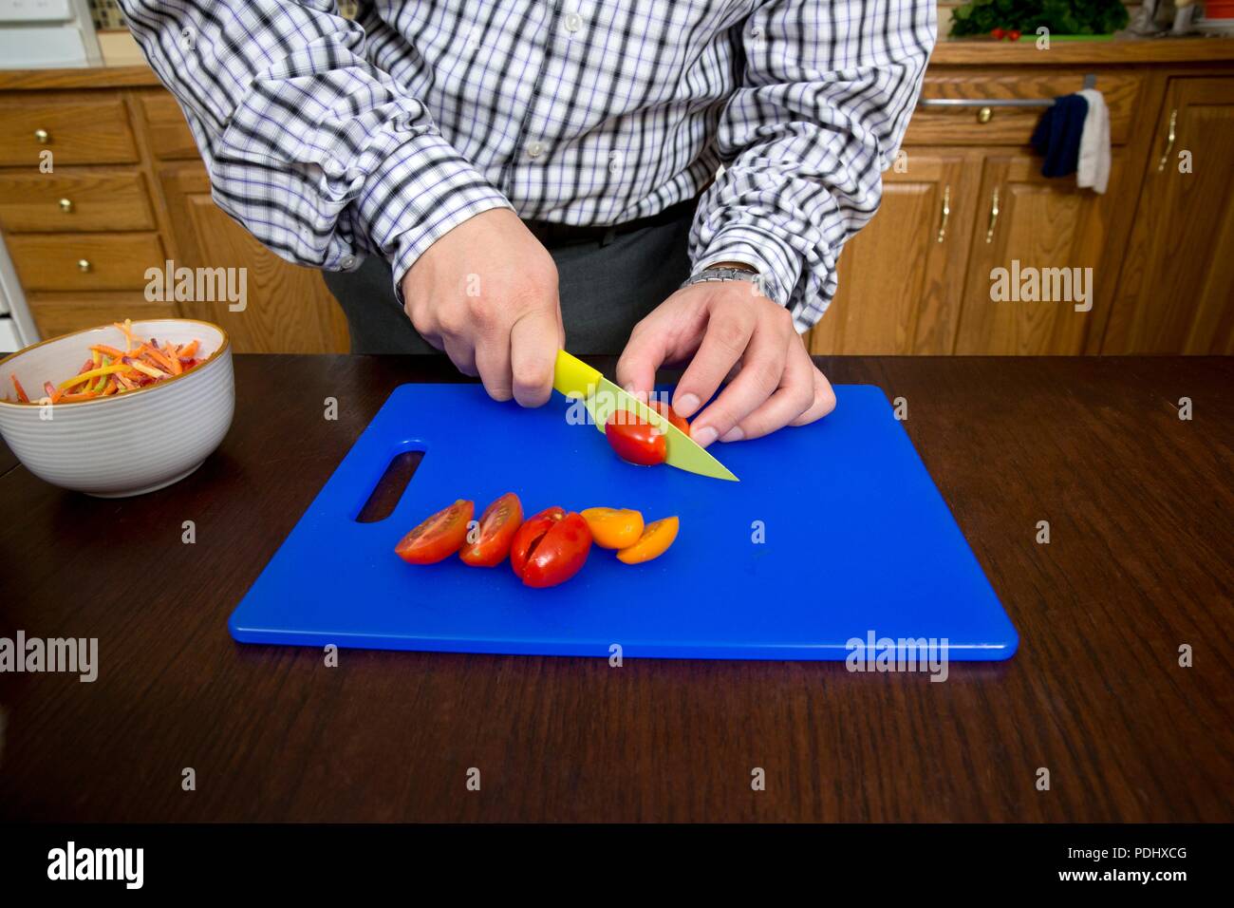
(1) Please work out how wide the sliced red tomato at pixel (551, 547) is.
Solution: Roughly 0.038 metres
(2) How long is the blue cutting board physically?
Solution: Roughly 0.375 metres
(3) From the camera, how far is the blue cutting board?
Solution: Roughly 0.502 metres
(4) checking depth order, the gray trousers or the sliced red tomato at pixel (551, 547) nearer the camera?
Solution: The sliced red tomato
